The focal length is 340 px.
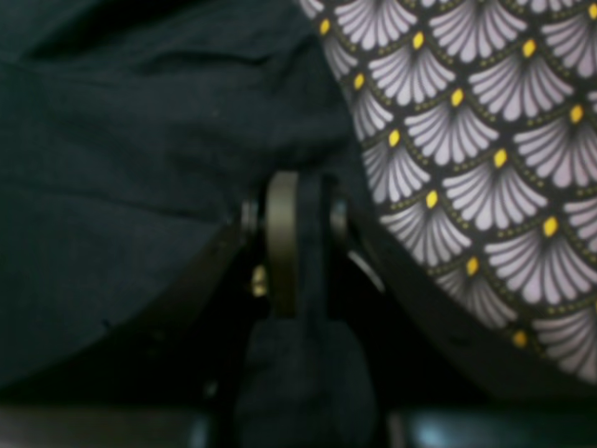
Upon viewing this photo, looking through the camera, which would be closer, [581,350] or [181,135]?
[581,350]

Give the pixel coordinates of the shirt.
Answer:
(64, 155)

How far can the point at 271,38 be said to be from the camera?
147mm

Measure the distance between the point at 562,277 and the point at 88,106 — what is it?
0.711ft

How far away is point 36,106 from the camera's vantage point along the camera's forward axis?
0.590 feet

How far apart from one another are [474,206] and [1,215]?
227 mm

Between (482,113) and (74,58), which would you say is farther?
(74,58)

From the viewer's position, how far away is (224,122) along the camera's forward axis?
151 mm

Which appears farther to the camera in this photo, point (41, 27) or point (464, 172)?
point (41, 27)

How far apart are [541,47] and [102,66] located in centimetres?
19.2

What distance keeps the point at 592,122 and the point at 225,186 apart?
5.50 inches

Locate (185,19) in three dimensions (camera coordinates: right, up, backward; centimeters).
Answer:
(-5.3, 9.5, -15.9)

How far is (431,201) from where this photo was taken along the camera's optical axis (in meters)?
0.127

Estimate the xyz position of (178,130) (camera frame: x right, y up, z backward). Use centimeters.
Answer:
(-5.5, 4.3, -15.8)

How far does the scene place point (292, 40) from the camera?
0.473ft

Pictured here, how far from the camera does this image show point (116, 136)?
167 millimetres

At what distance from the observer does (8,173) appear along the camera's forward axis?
182 mm

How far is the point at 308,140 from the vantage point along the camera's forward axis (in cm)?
14.0
